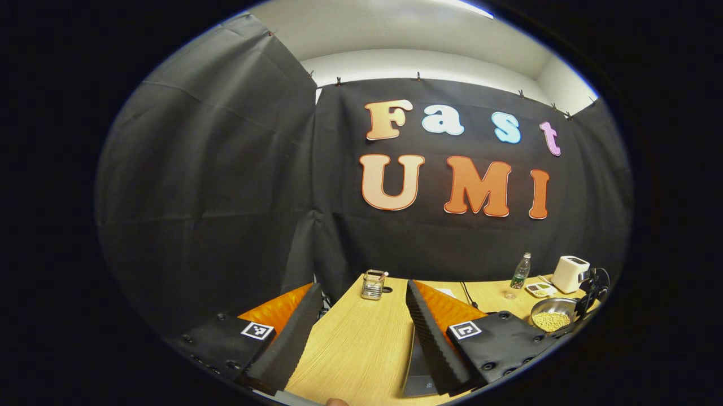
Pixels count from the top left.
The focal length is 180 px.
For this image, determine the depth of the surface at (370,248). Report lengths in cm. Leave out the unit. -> 91.3
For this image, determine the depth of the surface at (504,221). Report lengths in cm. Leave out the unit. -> 70.2
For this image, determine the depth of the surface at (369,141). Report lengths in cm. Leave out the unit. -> 89.4
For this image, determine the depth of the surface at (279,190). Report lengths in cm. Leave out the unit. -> 65.7
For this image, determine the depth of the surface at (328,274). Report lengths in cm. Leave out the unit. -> 92.8
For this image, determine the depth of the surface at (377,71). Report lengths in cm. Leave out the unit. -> 91.3
